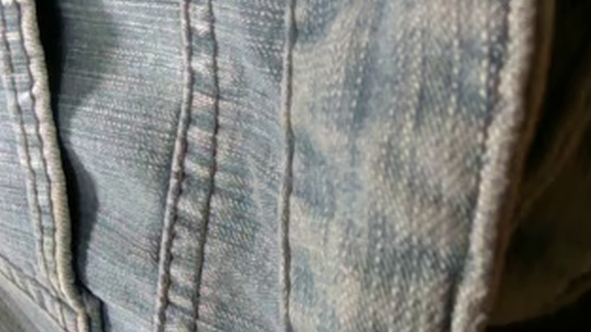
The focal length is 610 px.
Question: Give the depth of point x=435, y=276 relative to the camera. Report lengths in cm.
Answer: around 6.6 cm

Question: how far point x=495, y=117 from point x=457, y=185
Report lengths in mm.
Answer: around 8 mm

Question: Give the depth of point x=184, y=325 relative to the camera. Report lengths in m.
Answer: around 0.115 m

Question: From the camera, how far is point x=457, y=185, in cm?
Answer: around 6.4 cm

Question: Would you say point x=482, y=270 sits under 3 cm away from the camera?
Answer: no

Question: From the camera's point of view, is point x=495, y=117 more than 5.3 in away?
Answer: no

